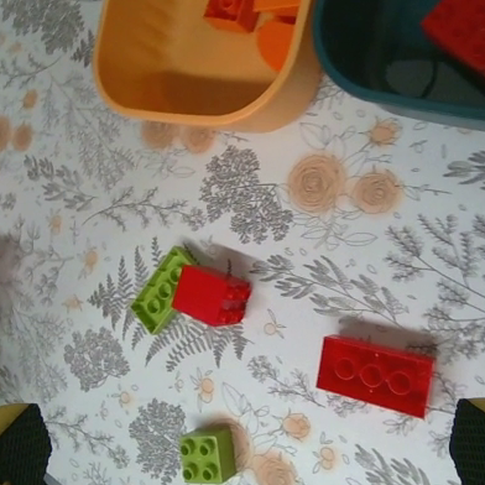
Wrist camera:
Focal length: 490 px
**Question:** length the red lego located at (377, 375) please
**Answer:** 6.1 cm

**Question:** Which has the larger depth value, the red lego located at (377, 375) or the orange container located at (165, 67)?
**Answer:** the orange container

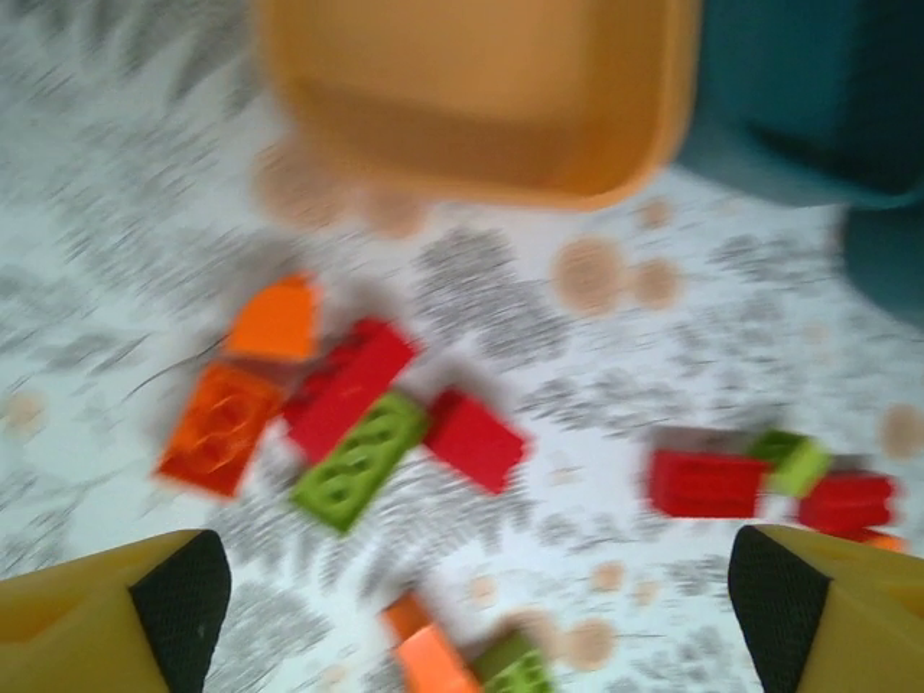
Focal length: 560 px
**Question:** length the orange lego located at (233, 404) please
**Answer:** 4.8 cm

**Question:** Which has the larger depth value, the orange lego located at (233, 404) or the orange tub located at (517, 101)?
**Answer:** the orange tub

